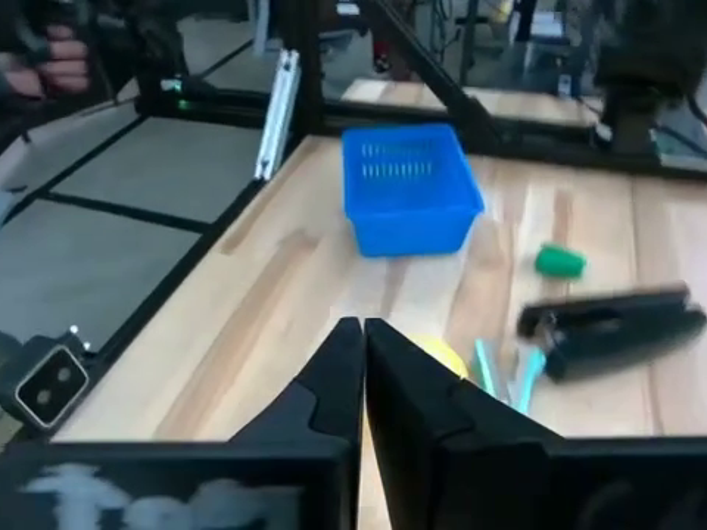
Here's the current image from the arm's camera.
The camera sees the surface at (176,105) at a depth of 27 inches.
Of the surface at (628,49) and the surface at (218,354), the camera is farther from the surface at (628,49).
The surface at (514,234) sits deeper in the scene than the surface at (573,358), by 5 inches.
